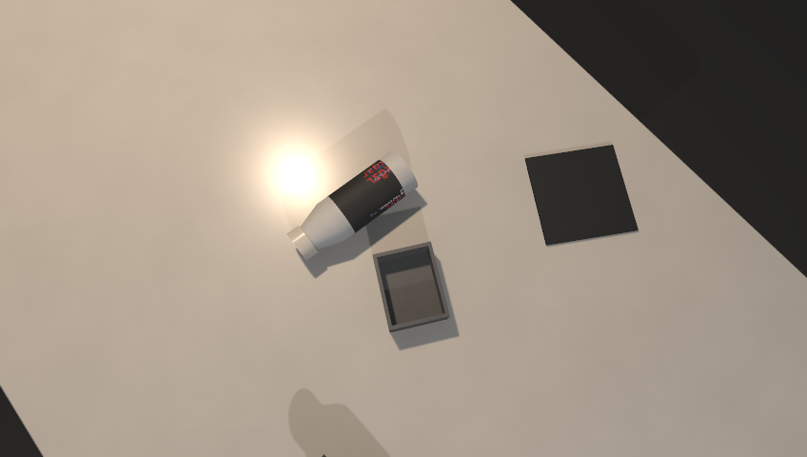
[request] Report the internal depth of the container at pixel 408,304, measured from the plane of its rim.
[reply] 2.3 cm
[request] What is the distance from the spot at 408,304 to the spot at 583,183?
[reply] 20.7 cm
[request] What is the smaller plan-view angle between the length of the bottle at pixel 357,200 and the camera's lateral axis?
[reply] 38°
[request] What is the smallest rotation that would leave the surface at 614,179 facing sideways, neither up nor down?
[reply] 90°
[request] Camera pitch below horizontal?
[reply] 74°
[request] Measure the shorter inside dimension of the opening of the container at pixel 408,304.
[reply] 4.7 cm
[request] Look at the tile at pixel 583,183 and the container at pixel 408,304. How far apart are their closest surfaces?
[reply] 10.8 cm
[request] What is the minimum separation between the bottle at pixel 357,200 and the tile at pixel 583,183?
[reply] 11.2 cm
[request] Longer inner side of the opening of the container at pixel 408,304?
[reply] 6.1 cm
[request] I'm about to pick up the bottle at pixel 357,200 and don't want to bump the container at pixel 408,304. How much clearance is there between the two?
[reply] 2.7 cm
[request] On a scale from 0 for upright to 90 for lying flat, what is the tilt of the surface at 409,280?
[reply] 90°
